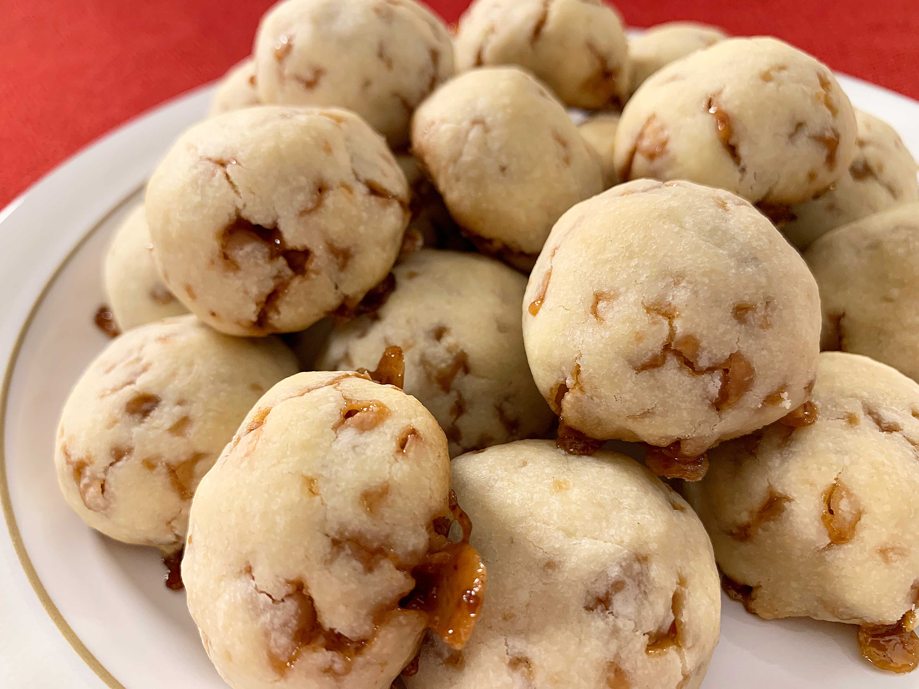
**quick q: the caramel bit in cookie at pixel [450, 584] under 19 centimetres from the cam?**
Yes

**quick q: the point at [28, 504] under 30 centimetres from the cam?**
Yes

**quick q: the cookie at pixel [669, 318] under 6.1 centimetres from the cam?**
No

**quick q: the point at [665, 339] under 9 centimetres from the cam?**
No

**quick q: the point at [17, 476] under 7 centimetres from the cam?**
No

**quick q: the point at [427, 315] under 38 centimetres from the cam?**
Yes

